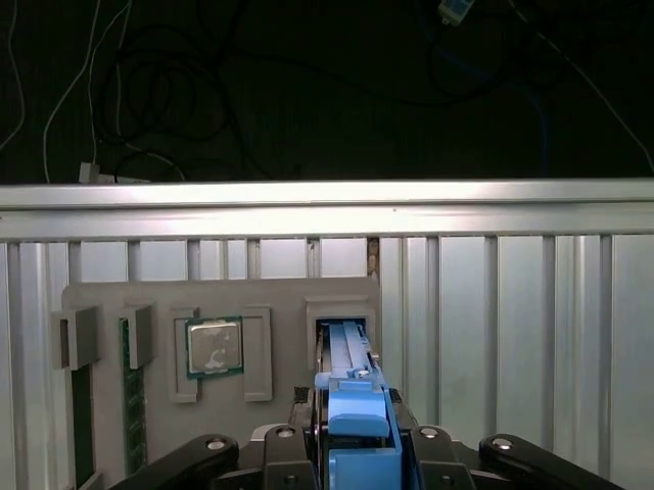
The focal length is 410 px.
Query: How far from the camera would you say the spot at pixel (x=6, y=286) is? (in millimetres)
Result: 267 millimetres
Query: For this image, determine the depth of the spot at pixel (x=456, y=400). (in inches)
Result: 11 inches
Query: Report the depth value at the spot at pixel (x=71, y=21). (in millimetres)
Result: 1088 millimetres
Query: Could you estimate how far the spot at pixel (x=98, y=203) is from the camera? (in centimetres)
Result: 27 centimetres
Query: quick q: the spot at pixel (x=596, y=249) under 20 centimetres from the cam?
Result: no
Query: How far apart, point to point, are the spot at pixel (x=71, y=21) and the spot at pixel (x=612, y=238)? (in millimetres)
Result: 1355 millimetres
